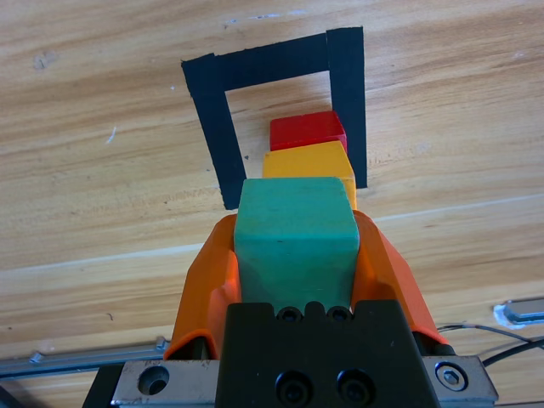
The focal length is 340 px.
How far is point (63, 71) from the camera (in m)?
0.192
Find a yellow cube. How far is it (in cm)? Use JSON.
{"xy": [321, 159], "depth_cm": 15.9}
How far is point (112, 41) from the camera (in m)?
0.183
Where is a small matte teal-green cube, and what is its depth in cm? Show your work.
Position in the image: (295, 231)
Edge pixels: (235, 246), (359, 242)
Apparent size = sqrt((359 - 235)**2 + (246 - 242)**2) = 124 px
Physical size ~ 3.9 cm
Distance from the camera = focal length * physical size / apparent size = 340 * 3.9 / 124 = 10.7 cm
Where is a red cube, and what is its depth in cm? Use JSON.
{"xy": [321, 127], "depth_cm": 18.5}
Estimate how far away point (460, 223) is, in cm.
25.1
